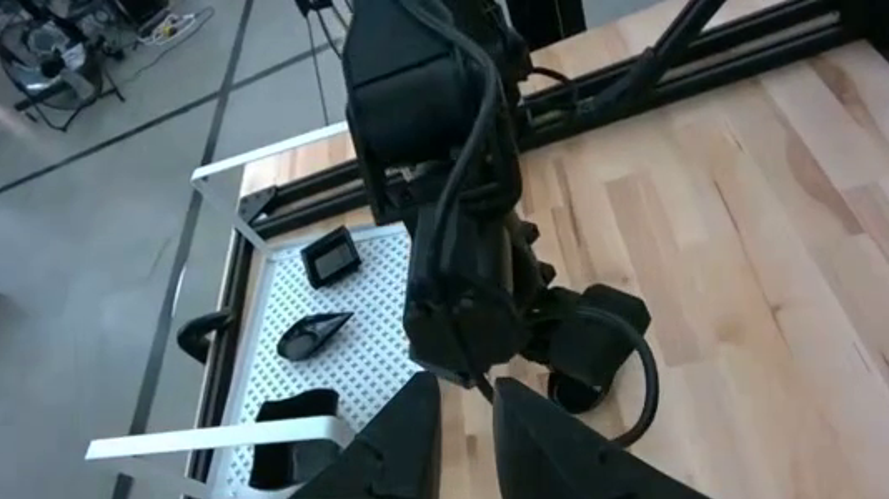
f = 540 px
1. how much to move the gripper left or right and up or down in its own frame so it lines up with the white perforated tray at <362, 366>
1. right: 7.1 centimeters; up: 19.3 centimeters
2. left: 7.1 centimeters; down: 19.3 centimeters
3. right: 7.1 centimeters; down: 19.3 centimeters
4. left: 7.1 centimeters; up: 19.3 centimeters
2
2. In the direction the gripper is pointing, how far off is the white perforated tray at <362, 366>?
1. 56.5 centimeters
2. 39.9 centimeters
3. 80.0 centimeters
2
